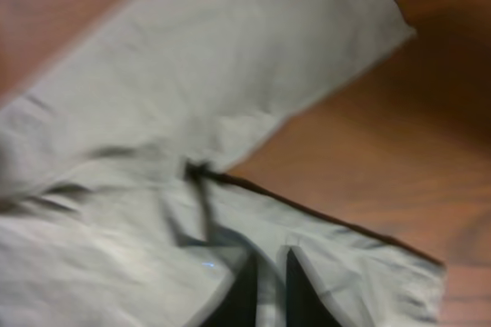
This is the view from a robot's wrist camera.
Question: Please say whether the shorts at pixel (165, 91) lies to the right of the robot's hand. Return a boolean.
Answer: False

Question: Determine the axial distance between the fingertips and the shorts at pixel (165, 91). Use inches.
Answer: 11.1

